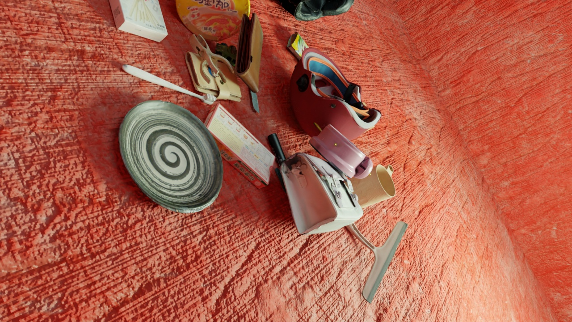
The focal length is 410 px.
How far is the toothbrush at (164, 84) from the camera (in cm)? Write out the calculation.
Opposite edges: (122, 67), (214, 101)
True span across the line of sight: about 16.5 cm
Span in the image = sqrt((214 - 122)^2 + (101 - 67)^2) = 98 px
Depth = focal length * true span / span in the image = 410 * 16.5 / 98 = 69.0 cm
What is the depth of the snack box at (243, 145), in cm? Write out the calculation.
Opposite edges: (205, 119), (269, 180)
True span across the line of sight: about 16.0 cm
Span in the image = sqrt((269 - 205)^2 + (180 - 119)^2) = 88 px
Depth = focal length * true span / span in the image = 410 * 16.0 / 88 = 74.5 cm
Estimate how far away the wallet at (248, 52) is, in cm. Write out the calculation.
Opposite edges: (255, 13), (248, 87)
True span across the line of sight: about 14.4 cm
Span in the image = sqrt((255 - 248)^2 + (87 - 13)^2) = 74 px
Depth = focal length * true span / span in the image = 410 * 14.4 / 74 = 79.8 cm
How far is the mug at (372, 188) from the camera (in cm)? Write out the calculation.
Opposite edges: (352, 187), (393, 172)
True span across the line of sight: about 10.7 cm
Span in the image = sqrt((393 - 352)^2 + (187 - 172)^2) = 44 px
Depth = focal length * true span / span in the image = 410 * 10.7 / 44 = 99.7 cm
